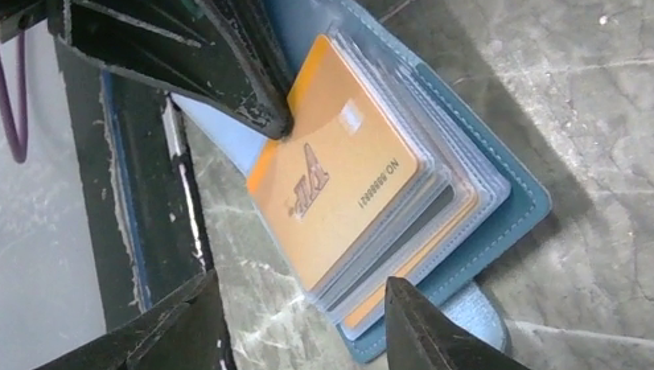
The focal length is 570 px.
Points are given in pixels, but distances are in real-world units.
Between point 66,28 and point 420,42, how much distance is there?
120mm

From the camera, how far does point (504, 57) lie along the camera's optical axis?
0.604 feet

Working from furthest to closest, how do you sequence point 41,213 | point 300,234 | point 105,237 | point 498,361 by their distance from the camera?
point 41,213, point 105,237, point 300,234, point 498,361

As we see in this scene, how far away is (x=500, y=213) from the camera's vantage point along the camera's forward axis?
0.559 ft

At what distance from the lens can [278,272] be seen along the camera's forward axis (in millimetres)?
257

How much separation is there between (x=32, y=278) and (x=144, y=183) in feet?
0.648

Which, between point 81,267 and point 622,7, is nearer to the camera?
point 622,7

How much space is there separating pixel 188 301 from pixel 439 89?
10.1 centimetres

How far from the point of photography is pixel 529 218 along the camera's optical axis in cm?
16.5

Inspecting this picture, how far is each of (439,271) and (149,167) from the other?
0.684 feet

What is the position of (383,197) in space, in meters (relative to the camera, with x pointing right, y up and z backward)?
(0.017, -0.004, -0.176)

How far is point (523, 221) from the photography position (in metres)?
0.166

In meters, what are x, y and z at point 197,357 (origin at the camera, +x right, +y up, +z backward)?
(-0.027, -0.036, -0.118)

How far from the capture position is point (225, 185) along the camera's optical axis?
0.940 ft

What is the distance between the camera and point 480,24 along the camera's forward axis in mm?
190

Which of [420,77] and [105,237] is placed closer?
[420,77]

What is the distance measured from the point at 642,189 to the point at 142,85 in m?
0.279

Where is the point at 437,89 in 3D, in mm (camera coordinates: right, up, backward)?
(34, 29, -176)

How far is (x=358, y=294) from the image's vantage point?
20.5 cm

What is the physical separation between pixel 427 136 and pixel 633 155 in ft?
0.184

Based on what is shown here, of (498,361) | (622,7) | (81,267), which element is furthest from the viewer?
(81,267)

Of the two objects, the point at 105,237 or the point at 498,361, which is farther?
the point at 105,237

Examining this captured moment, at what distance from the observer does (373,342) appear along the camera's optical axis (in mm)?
214
